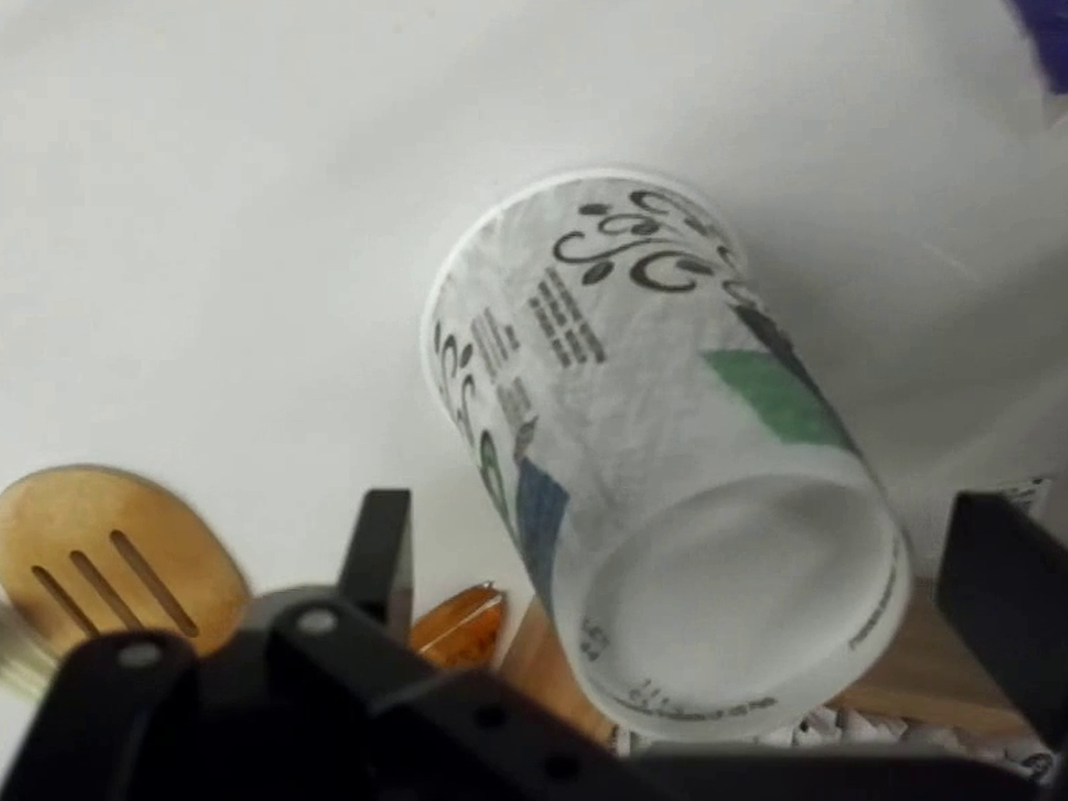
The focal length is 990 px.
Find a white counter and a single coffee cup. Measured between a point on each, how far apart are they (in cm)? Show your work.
White counter: pixel (155, 286), depth ≈ 23.8 cm
Single coffee cup: pixel (654, 421), depth ≈ 17.3 cm
Difference across the image ≈ 11.4 cm
Depth difference = 23.8 − 17.3 = 6.5 cm
Straight-line distance = √(difference across the image² + depth difference²) = √(11.4² + 6.5²) = 13.1 cm
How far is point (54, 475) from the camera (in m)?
0.257
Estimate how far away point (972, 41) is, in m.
0.237
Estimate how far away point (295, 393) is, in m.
0.258
